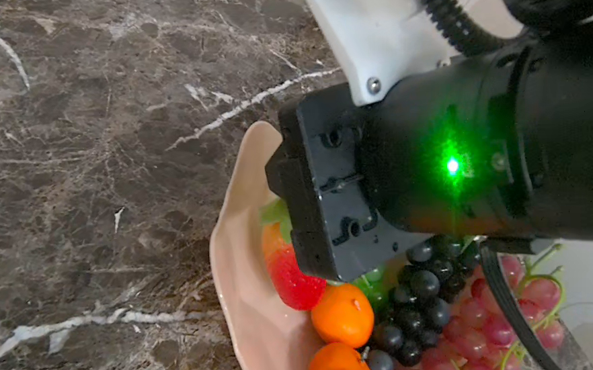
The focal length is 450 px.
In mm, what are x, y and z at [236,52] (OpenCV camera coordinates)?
(-59, -118, 433)

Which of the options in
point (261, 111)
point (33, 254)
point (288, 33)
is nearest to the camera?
point (33, 254)

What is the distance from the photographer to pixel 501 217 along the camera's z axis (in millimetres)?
136

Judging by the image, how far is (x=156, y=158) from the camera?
0.317 m

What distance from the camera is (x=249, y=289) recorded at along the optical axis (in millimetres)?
273

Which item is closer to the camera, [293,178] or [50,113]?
[293,178]

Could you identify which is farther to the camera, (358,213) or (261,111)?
(261,111)

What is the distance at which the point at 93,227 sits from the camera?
0.265 m

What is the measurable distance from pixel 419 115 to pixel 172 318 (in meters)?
0.187

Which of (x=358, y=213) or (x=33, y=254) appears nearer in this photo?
(x=358, y=213)

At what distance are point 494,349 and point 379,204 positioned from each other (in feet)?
0.584

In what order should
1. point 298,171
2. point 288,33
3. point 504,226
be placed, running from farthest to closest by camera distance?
point 288,33, point 298,171, point 504,226

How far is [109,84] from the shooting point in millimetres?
327

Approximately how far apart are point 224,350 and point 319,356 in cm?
5.8

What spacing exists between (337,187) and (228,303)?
9.1 centimetres

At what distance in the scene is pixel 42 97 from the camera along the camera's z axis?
0.290 metres

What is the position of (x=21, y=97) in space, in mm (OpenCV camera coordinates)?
(-181, -54, 282)

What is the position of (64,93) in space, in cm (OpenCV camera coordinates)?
(-16.2, -5.9, 30.2)

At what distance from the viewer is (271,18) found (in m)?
0.499

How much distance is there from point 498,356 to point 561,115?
0.216 meters

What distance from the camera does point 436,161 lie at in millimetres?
145

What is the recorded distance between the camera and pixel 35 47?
1.010 ft

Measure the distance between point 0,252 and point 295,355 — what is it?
18.1 centimetres
